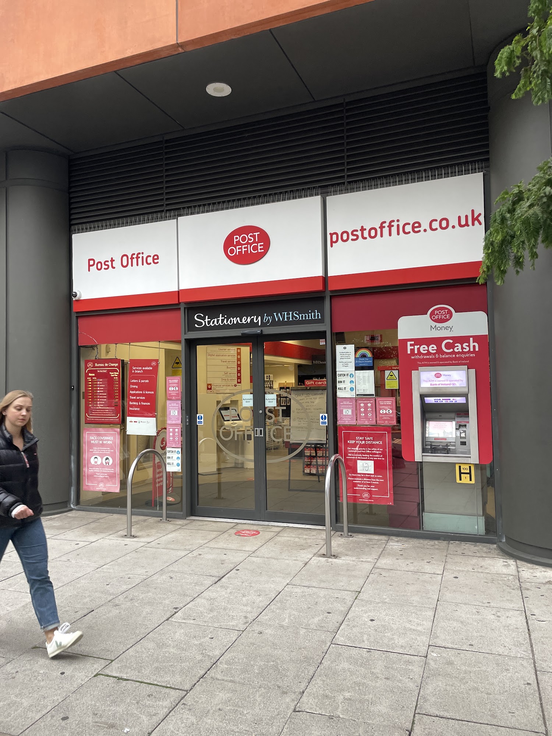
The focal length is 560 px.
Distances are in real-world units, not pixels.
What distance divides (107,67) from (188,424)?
12.7 feet

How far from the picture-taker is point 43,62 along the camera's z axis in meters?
5.62

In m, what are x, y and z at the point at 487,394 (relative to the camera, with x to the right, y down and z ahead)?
(2.07, 0.26, 5.48)

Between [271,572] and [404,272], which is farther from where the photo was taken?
[404,272]

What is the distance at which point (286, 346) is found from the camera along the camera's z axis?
6.37m

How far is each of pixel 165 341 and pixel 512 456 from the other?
411 cm

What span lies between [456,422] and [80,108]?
5.30 meters

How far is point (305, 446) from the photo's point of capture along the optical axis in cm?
628

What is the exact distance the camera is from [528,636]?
3.47 meters

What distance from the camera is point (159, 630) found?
358 cm

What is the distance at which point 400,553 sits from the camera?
520cm

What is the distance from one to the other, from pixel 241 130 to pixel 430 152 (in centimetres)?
222

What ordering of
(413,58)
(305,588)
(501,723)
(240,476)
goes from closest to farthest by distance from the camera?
(501,723) < (305,588) < (413,58) < (240,476)

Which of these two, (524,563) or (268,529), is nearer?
(524,563)

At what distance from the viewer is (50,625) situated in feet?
10.6

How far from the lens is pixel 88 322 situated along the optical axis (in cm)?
732

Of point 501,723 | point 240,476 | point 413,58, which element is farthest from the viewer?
point 240,476

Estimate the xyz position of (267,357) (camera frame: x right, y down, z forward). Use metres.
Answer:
(-0.10, -0.12, 6.46)

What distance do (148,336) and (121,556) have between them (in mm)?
2773

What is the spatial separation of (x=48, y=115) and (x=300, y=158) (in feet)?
9.57

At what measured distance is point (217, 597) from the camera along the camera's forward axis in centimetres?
414

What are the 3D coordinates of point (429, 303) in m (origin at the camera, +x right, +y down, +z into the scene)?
(1.56, -0.66, 5.71)

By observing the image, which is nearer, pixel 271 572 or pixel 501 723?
pixel 501 723
